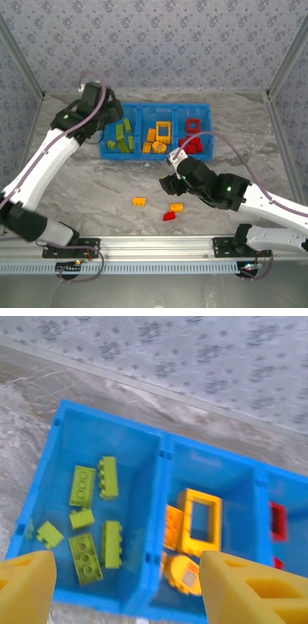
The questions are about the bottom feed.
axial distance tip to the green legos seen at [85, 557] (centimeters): 19.4
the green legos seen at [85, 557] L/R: left
